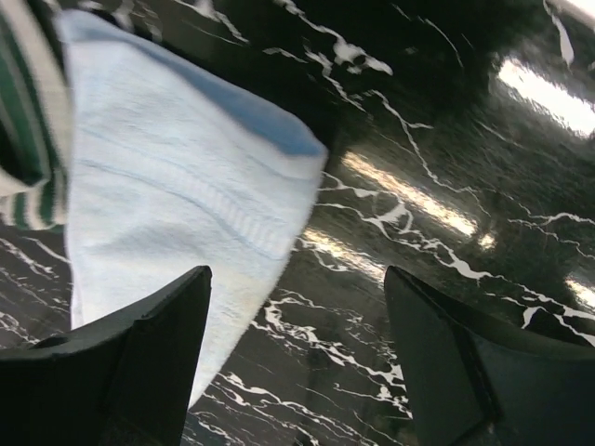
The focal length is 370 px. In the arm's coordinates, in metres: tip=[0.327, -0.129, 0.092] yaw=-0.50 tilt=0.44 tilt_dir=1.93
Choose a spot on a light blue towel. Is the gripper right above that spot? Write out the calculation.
Light blue towel: at (195, 172)
Going straight down, the gripper lands at: (341, 193)
Offset right in the picture ≈ -0.094 m
Offset up in the picture ≈ 0.001 m
Picture right, in the arm's axes = (cos(yaw), sin(yaw)) = (cos(-0.50), sin(-0.50)) = (0.878, -0.479)
Picture up, in the arm's axes = (-sin(yaw), cos(yaw)) = (0.479, 0.878)
Move = offset right × picture right + offset up × picture up = -0.094 × (0.878, -0.479) + 0.001 × (0.479, 0.878) = (-0.082, 0.046) m
Goal = tip + move = (0.327, -0.129) + (-0.082, 0.046) = (0.245, -0.083) m
Length of the move = √((-0.082)² + 0.046²) = 0.094 m
Lined up (within 0.02 m)? 0.094 ≥ 0.02, so no
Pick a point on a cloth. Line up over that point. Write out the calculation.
Cloth: at (35, 120)
Going straight down, the gripper lands at: (341, 193)
Offset right in the picture ≈ -0.192 m
Offset up in the picture ≈ 0.032 m
Picture right, in the arm's axes = (cos(yaw), sin(yaw)) = (cos(-0.50), sin(-0.50)) = (0.878, -0.479)
Picture up, in the arm's axes = (-sin(yaw), cos(yaw)) = (0.479, 0.878)
Move = offset right × picture right + offset up × picture up = -0.192 × (0.878, -0.479) + 0.032 × (0.479, 0.878) = (-0.153, 0.120) m
Goal = tip + move = (0.327, -0.129) + (-0.153, 0.120) = (0.174, -0.009) m
Length of the move = √((-0.153)² + 0.120²) = 0.194 m
Lined up already (within 0.02 m)? 0.194 ≥ 0.02, so no
